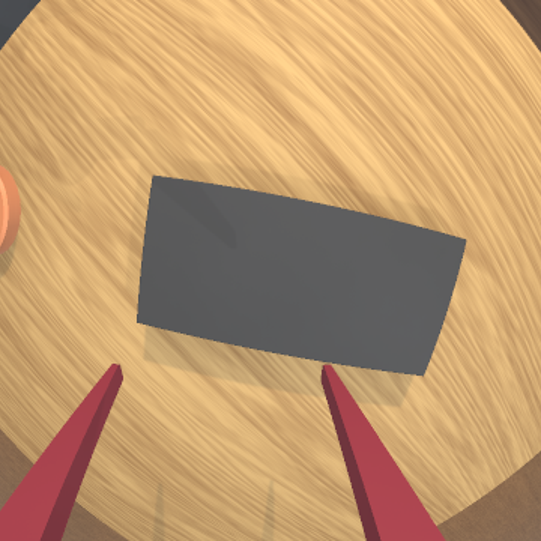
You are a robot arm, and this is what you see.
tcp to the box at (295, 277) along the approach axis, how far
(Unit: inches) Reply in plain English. Moving straight along its axis, the tool tip reaches the level of the box at (295, 277) after 3in.
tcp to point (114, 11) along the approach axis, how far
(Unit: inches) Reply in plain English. Moving straight along its axis, the tool tip reaches the level of point (114, 11) after 6in.
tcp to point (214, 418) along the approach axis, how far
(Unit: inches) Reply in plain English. Moving straight along its axis, the tool tip reaches the level of point (214, 418) after 4in.
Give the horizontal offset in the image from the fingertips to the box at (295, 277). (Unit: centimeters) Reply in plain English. The side offset from the fingertips to the box at (295, 277) works out to 4cm right.
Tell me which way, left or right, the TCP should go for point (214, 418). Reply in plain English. To line up with point (214, 418), the gripper must shift left.
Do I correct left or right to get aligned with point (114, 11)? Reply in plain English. Relative to my fingers, point (114, 11) is on my left.
